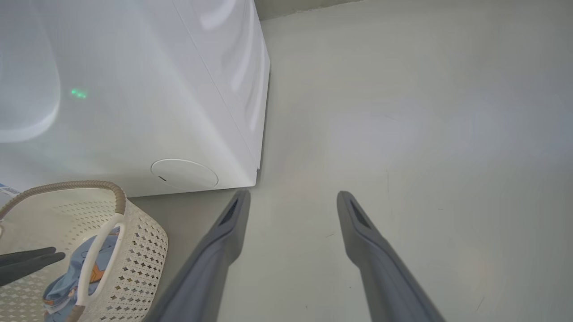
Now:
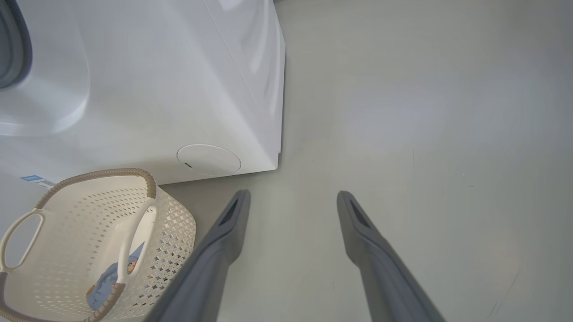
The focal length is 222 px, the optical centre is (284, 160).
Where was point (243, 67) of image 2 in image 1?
[224, 85]
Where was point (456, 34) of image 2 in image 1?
[430, 62]
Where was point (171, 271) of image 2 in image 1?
[137, 291]
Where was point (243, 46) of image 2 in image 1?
[224, 63]
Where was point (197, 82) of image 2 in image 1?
[173, 98]
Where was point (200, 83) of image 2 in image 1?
[177, 100]
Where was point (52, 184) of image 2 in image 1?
[15, 192]
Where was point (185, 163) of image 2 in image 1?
[159, 177]
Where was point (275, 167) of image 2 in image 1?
[253, 183]
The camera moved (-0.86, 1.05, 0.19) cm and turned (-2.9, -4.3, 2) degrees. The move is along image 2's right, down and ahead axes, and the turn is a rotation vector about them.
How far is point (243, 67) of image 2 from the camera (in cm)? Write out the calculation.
In image 1: (224, 85)
Lens distortion: small
Corrected for the turn = (224, 85) rotated by (2.9, 4.3, -2) degrees = (238, 76)
Disparity in y = 76 - 67 = 9 px, too small to triangulate
Depth by eye: about 30.0 cm
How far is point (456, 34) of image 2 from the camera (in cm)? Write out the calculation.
In image 1: (430, 62)
Lens distortion: too large to triangulate
Depth by eye: about 47.4 cm
